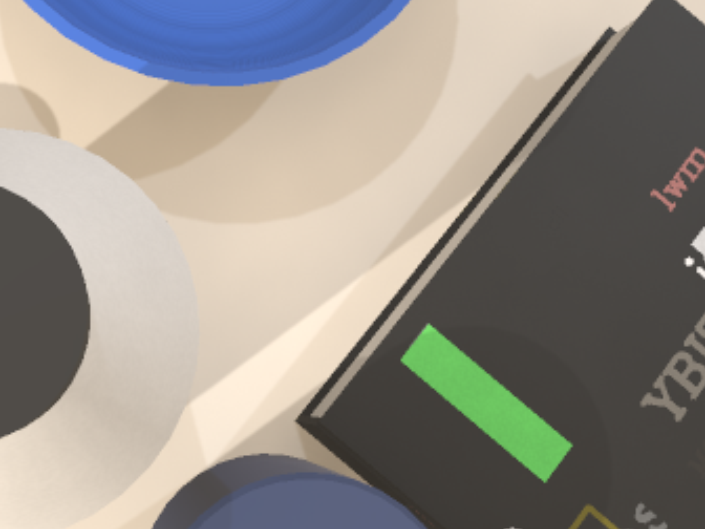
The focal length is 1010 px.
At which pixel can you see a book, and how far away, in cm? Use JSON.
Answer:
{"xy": [653, 368], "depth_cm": 23.3}

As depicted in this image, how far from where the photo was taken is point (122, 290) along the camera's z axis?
13.4 centimetres

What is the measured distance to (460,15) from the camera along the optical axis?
0.861 feet

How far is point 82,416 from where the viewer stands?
0.129 m

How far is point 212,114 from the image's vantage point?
0.802 ft

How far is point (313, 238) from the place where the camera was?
0.247m

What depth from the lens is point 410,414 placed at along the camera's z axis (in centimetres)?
22.0

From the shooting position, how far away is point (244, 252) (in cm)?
24.2

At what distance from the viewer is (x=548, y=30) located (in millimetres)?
267

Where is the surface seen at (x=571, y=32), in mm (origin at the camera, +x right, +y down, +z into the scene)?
(56, -60, 269)
